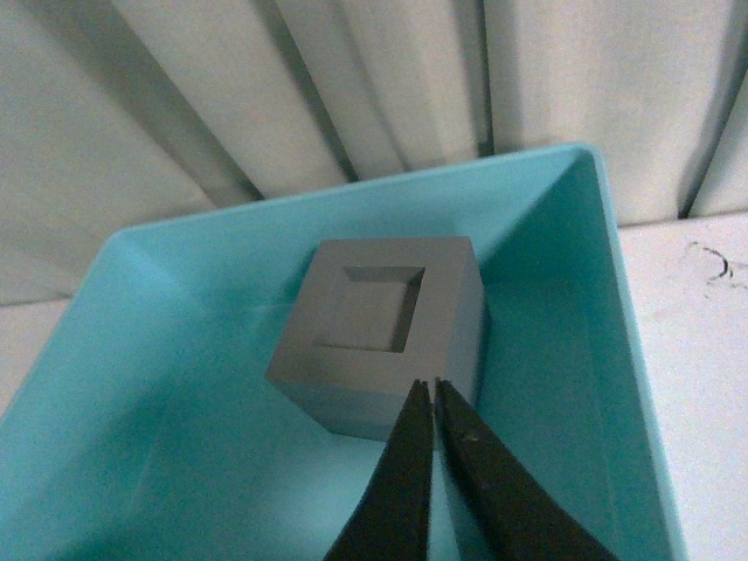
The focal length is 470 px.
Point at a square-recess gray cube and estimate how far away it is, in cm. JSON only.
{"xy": [390, 312], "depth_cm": 23.7}
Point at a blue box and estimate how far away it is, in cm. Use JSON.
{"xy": [152, 444], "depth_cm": 34.2}
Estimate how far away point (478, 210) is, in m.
0.262
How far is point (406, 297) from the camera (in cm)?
24.1
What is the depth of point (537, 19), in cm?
19.3
